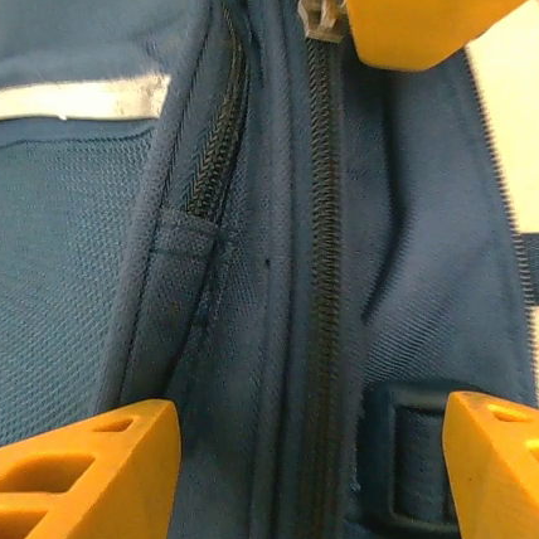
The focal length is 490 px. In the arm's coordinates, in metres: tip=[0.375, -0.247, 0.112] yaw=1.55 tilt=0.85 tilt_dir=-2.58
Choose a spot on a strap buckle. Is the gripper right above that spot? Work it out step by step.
Strap buckle: pixel (409, 443)
Going straight down, the gripper lands at: (322, 413)
Error right in the image ~ 0.010 m
Error up in the image ~ -0.008 m
Image right, in the arm's axes = (cos(yaw), sin(yaw)) = (cos(1.55), sin(1.55)) = (0.021, 1.000)
Image up, in the arm's axes = (-sin(yaw), cos(yaw)) = (-1.000, 0.021)
Move = error right * image right + error up * image up = 0.010 * (0.021, 1.000) + (-0.008) * (-1.000, 0.021) = (0.008, 0.010) m
Goal = tip + move = (0.375, -0.247) + (0.008, 0.010) = (0.383, -0.237) m
Length of the move = sqrt(0.008**2 + 0.010**2) = 0.013 m
Lined up (within 0.02 m)? 0.013 < 0.02, so yes
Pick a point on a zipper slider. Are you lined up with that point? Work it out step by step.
Zipper slider: pixel (320, 4)
Going straight down, the gripper lands at: (322, 413)
Error right in the image ~ 0.007 m
Error up in the image ~ 0.082 m
Image right, in the arm's axes = (cos(yaw), sin(yaw)) = (cos(1.55), sin(1.55)) = (0.021, 1.000)
Image up, in the arm's axes = (-sin(yaw), cos(yaw)) = (-1.000, 0.021)
Move = error right * image right + error up * image up = 0.007 * (0.021, 1.000) + 0.082 * (-1.000, 0.021) = (-0.082, 0.009) m
Goal = tip + move = (0.375, -0.247) + (-0.082, 0.009) = (0.293, -0.238) m
Length of the move = sqrt((-0.082)**2 + 0.009**2) = 0.082 m
Lined up (within 0.02 m)? 0.082 >= 0.02, so no
